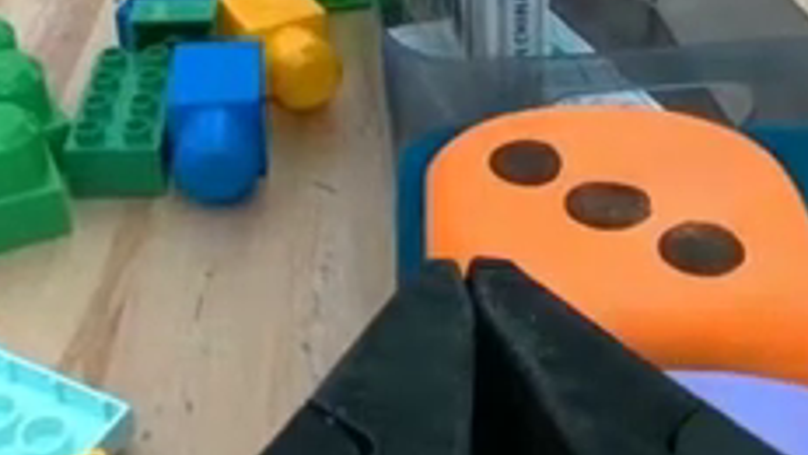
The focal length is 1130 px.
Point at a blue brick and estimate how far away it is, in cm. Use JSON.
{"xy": [215, 92], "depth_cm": 37.1}
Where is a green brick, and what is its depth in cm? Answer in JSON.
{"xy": [113, 152], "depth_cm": 36.8}
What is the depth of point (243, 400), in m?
0.300
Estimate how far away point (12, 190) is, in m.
0.349
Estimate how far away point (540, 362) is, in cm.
8.0
